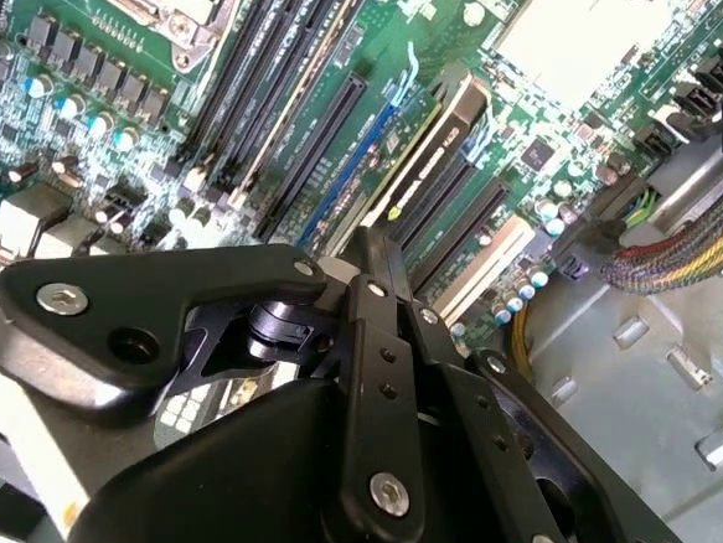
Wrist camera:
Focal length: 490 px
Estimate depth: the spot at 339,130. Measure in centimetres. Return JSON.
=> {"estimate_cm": 22.2}
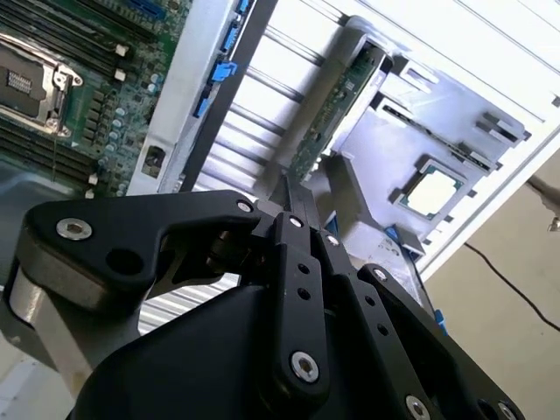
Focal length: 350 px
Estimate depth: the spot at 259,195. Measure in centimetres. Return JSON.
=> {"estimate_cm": 39.8}
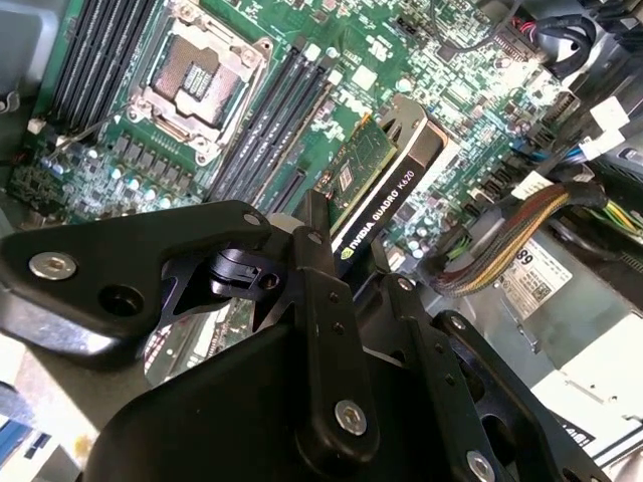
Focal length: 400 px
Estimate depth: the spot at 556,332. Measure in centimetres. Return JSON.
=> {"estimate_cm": 21.0}
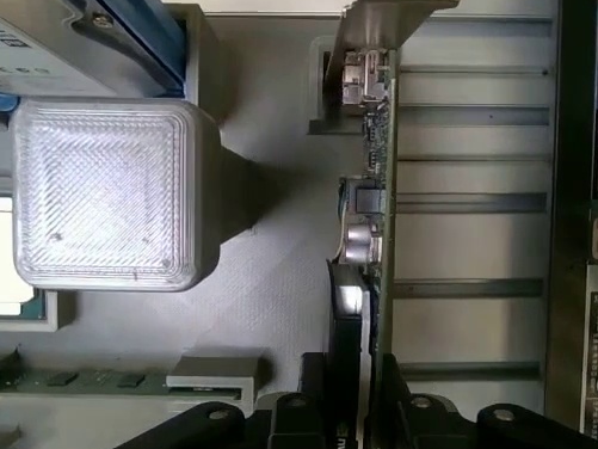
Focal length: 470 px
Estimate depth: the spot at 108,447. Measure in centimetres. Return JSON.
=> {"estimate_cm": 21.5}
